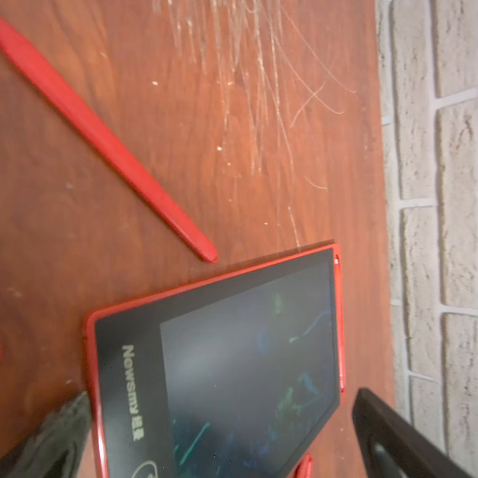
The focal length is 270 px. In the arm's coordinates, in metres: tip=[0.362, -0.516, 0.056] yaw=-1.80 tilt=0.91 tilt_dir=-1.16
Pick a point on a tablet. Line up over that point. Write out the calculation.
Tablet: at (220, 364)
Spot straight below the gripper: (173, 371)
Offset right in the picture ≈ 0.029 m
Offset up in the picture ≈ -0.006 m, after correcting for the viewing angle (in raw pixels, the point is above the landing spot)
Picture right, in the arm's axes = (cos(yaw), sin(yaw)) = (cos(-1.80), sin(-1.80)) = (-0.227, -0.974)
Picture up, in the arm's axes = (-sin(yaw), cos(yaw)) = (0.974, -0.227)
Move = offset right × picture right + offset up × picture up = 0.029 × (-0.227, -0.974) + (-0.006) × (0.974, -0.227) = (-0.012, -0.027) m
New position = tip + move = (0.362, -0.516) + (-0.012, -0.027) = (0.350, -0.543) m
Length of the move = √((-0.012)² + (-0.027)²) = 0.030 m
Lined up to begin with (within 0.02 m)? 0.030 ≥ 0.02, so no
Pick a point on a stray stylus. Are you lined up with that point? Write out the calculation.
Stray stylus: at (96, 132)
Spot straight below the gripper: (173, 371)
Offset right in the picture ≈ -0.034 m
Offset up in the picture ≈ 0.087 m
Picture right, in the arm's axes = (cos(yaw), sin(yaw)) = (cos(-1.80), sin(-1.80)) = (-0.227, -0.974)
Picture up, in the arm's axes = (-sin(yaw), cos(yaw)) = (0.974, -0.227)
Move = offset right × picture right + offset up × picture up = -0.034 × (-0.227, -0.974) + 0.087 × (0.974, -0.227) = (0.092, 0.013) m
New position = tip + move = (0.362, -0.516) + (0.092, 0.013) = (0.454, -0.503) m
Length of the move = √(0.092² + 0.013²) = 0.093 m
Lined up (within 0.02 m)? 0.093 ≥ 0.02, so no
